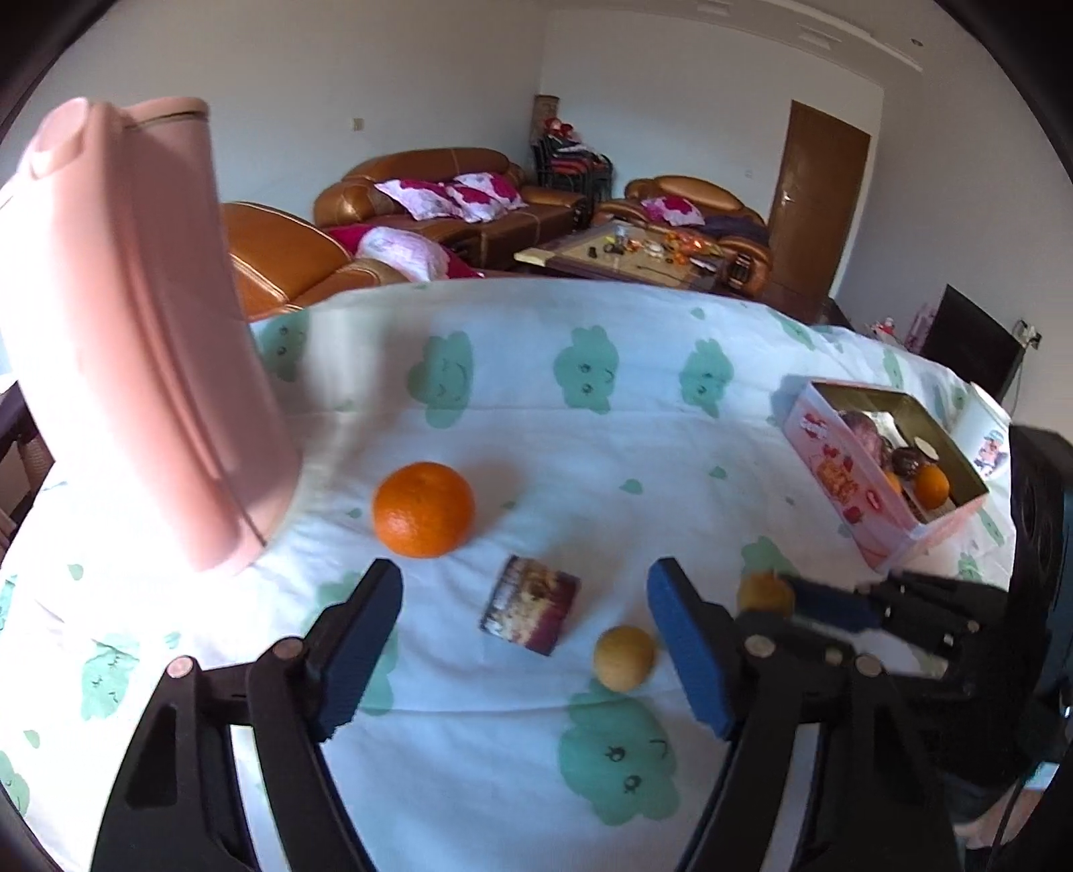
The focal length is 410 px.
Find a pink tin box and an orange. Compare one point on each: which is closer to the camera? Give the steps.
Pink tin box: at (862, 495), depth ≈ 20.3 cm
Orange: at (422, 507), depth ≈ 16.8 cm
Compare the depths: 16.8 < 20.3
Closer: orange
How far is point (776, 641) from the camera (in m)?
0.122
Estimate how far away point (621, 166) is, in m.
3.405
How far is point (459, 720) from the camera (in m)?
0.132
